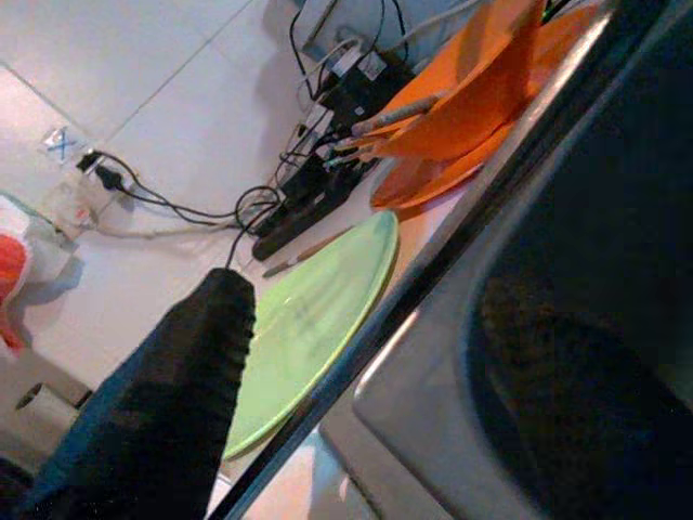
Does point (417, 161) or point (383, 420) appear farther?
point (417, 161)

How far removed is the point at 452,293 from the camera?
0.786 ft

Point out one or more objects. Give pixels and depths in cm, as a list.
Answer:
- green plate (315, 314): 37.7 cm

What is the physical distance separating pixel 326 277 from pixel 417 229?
0.12m

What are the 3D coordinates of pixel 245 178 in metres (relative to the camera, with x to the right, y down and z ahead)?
(-0.192, -0.147, 0.839)

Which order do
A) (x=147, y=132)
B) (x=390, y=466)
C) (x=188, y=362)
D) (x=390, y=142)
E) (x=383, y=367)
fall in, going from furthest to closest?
1. (x=147, y=132)
2. (x=390, y=142)
3. (x=383, y=367)
4. (x=390, y=466)
5. (x=188, y=362)

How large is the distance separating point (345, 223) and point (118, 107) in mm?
512

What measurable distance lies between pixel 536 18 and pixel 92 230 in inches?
30.00

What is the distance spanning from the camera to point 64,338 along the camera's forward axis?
0.78 metres

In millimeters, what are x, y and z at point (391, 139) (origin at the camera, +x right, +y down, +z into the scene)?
(33, -83, 314)

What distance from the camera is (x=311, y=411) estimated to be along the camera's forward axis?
80 mm

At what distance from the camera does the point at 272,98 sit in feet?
2.76

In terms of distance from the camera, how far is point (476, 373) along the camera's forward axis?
0.20 meters

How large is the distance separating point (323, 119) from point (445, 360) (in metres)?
0.62

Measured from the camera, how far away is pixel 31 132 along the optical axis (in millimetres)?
732

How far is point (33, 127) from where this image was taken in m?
0.73

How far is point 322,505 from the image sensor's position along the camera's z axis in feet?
0.67

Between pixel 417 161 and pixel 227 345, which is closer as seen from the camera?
pixel 227 345
